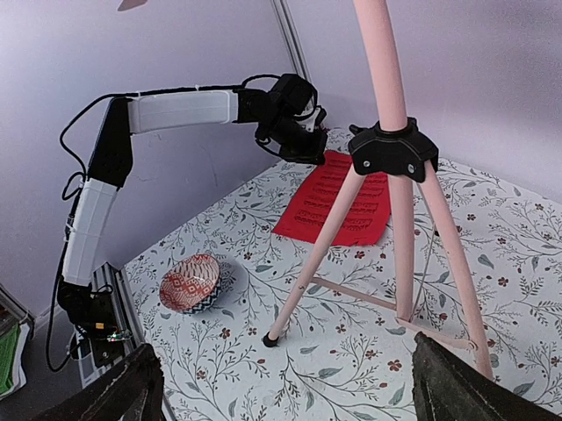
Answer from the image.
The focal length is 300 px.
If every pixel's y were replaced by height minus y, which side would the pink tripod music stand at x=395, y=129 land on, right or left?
right
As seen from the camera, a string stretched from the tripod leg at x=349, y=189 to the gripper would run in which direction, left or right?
left
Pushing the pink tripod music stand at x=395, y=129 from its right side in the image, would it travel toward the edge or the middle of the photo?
the middle
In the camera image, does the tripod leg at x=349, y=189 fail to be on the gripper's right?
no
